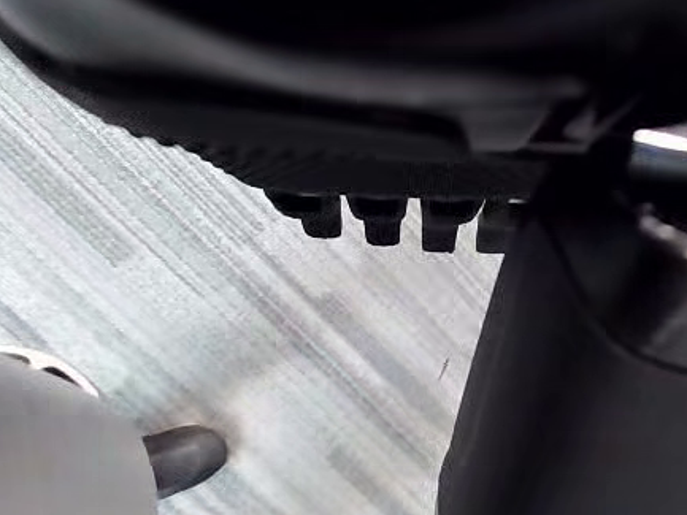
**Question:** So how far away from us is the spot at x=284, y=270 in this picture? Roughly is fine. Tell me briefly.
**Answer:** 61cm from the camera.

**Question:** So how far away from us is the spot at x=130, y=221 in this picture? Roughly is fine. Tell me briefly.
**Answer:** 59cm from the camera.

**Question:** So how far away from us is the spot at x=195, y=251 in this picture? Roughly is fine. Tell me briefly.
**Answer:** 60cm from the camera.

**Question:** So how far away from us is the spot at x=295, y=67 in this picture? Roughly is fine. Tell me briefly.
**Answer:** 4cm from the camera.

